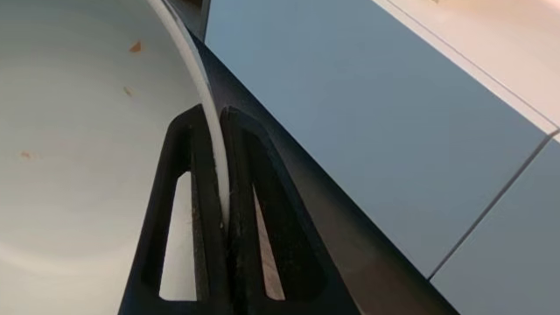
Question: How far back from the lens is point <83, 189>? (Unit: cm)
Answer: About 16.6 cm from the camera.

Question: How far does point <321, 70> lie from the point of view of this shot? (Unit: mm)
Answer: Its depth is about 845 mm.

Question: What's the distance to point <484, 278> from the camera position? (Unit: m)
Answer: The camera is 0.756 m from point <484, 278>.

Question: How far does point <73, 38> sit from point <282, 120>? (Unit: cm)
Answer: My estimate is 82.8 cm.

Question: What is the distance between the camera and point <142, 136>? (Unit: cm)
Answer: Roughly 16.0 cm.

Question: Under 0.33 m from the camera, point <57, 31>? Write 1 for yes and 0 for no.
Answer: 1

